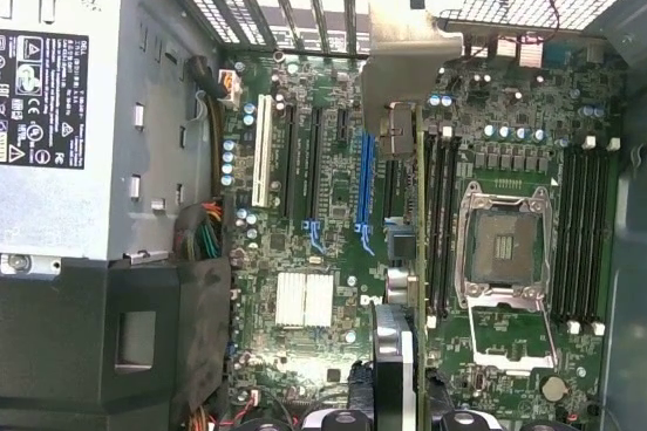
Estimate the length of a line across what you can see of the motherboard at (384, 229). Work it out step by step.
Real size ~ 31.1 cm
Opposite edges: (228, 218), (610, 245)
Size in pixels = sqrt((610 - 228)**2 + (245 - 218)**2) = 383 px
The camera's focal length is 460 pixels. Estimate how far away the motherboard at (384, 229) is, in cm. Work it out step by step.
Depth = focal length * real size / size in pixels = 460 * 31.1 / 383 = 37.4 cm
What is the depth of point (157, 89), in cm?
26.8
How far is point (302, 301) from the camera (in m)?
0.369
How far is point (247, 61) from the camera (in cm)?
36.5
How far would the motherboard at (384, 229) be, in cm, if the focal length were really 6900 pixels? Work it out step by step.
Depth = focal length * real size / size in pixels = 6900 * 31.1 / 383 = 560.3 cm
